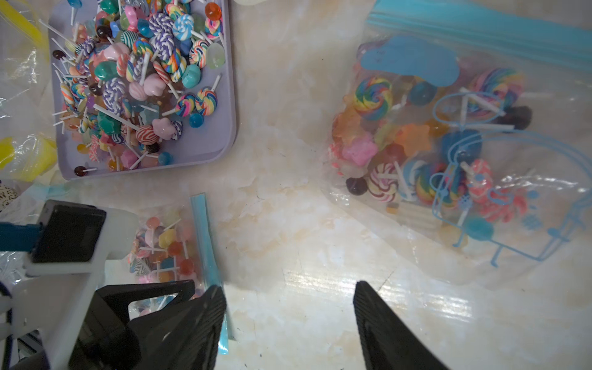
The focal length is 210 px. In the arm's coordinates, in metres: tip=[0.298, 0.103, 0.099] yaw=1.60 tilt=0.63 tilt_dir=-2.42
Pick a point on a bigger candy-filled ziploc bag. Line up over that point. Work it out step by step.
Bigger candy-filled ziploc bag: at (448, 144)
Where the gripper would land: (336, 244)
Gap right in the picture ~ 0.076 m
Gap up in the picture ~ 0.073 m
Picture right, in the arm's axes = (cos(yaw), sin(yaw)) = (cos(1.60), sin(1.60)) = (-0.029, 1.000)
Picture up, in the arm's axes = (-sin(yaw), cos(yaw)) = (-1.000, -0.029)
Move = gap right * picture right + gap up * picture up = 0.076 * (-0.029, 1.000) + 0.073 * (-1.000, -0.029) = (-0.075, 0.074) m
Goal = tip + move = (0.298, 0.103) + (-0.075, 0.074) = (0.223, 0.177) m
Distance to move = sqrt((-0.075)**2 + 0.074**2) = 0.105 m
Lined up before the move (within 0.02 m)? 0.105 >= 0.02, so no
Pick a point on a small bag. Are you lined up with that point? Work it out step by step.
Small bag: at (166, 243)
Where the gripper would land: (336, 244)
Gap right in the picture ~ -0.220 m
Gap up in the picture ~ -0.027 m
Picture right, in the arm's axes = (cos(yaw), sin(yaw)) = (cos(1.60), sin(1.60)) = (-0.029, 1.000)
Picture up, in the arm's axes = (-sin(yaw), cos(yaw)) = (-1.000, -0.029)
Move = gap right * picture right + gap up * picture up = -0.220 * (-0.029, 1.000) + (-0.027) * (-1.000, -0.029) = (0.033, -0.219) m
Goal = tip + move = (0.298, 0.103) + (0.033, -0.219) = (0.331, -0.116) m
Distance to move = sqrt(0.033**2 + (-0.219)**2) = 0.221 m
Lined up (within 0.02 m)? 0.221 >= 0.02, so no
